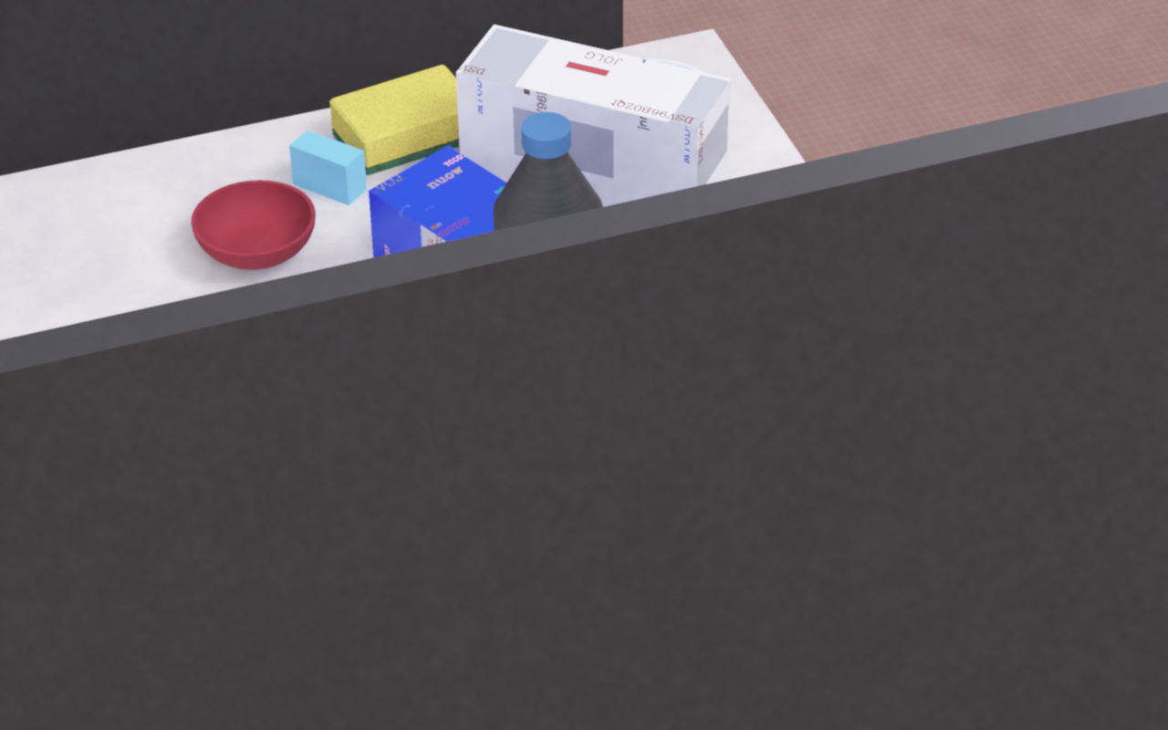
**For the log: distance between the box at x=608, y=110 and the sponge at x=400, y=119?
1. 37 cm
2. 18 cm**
2

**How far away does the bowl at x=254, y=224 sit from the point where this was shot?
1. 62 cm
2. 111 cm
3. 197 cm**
3

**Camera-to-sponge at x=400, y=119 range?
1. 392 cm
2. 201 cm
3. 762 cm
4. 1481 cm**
2

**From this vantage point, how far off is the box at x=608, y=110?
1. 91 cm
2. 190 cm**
2

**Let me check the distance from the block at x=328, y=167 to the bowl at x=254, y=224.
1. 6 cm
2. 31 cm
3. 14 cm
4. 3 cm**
1

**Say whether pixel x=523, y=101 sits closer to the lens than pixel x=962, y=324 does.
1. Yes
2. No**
2

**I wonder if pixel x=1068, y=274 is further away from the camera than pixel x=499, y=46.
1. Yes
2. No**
2

